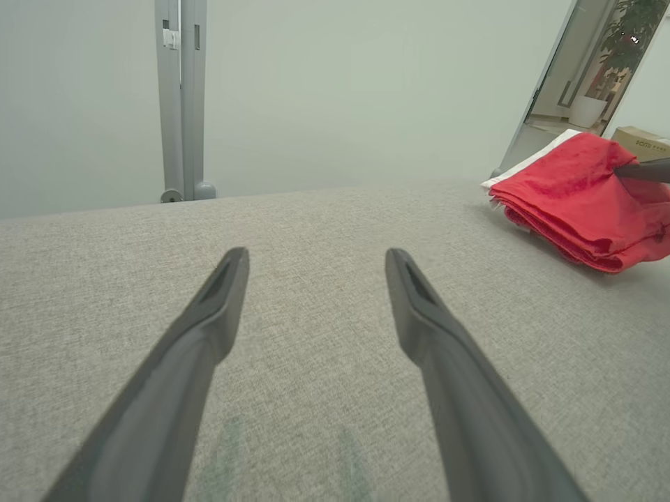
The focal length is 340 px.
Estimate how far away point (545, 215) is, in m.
0.322
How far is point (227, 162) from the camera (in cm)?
57.0
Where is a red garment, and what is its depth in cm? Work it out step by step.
Pixel: (618, 222)
Edges: (538, 158), (657, 260)
Apparent span = √((657 − 538)² + (260 − 158)²) = 157 px
True span ≈ 14.0 cm
Distance from the camera = focal length × true span / apparent span = 340 × 14.0 / 157 = 30.3 cm
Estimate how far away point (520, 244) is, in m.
0.341
